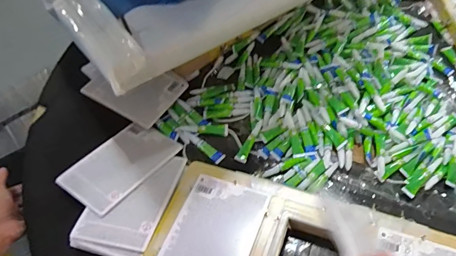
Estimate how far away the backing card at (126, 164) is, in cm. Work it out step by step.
Edges: (77, 200), (159, 131)
Actual size ≈ 17.4 cm
Apparent size = √((159 - 77)² + (200 - 131)²) = 107 px
Focal length ≈ 350 px
Distance = focal length · actual size / apparent size = 350 · 17.4 / 107 = 56.9 cm
